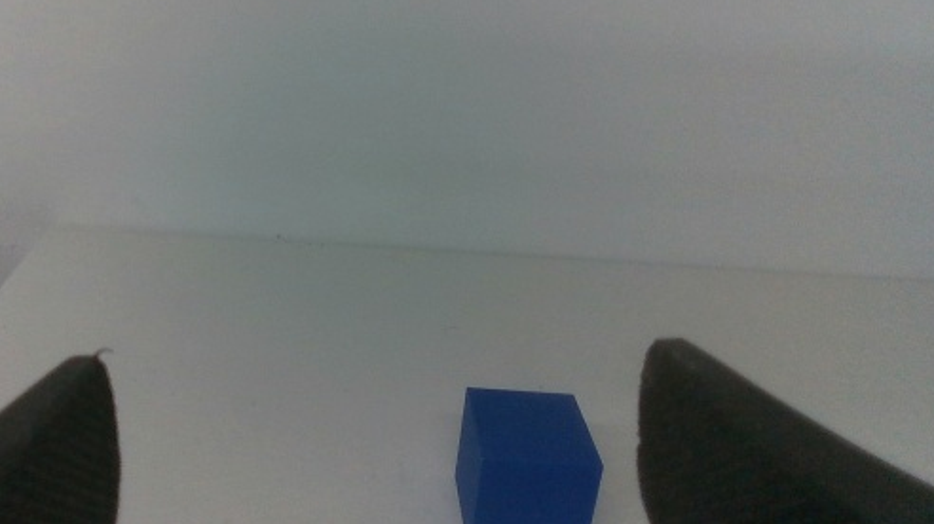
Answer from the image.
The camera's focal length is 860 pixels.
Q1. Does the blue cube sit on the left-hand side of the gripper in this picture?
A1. no

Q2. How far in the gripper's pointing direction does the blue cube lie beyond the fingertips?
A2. The forward distance from the fingertips along the gripper's axis to the blue cube is 7 inches.

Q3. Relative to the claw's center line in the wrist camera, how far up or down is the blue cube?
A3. In the end effector frame, the vertical misalignment between the approach axis and the blue cube is 6 inches down.

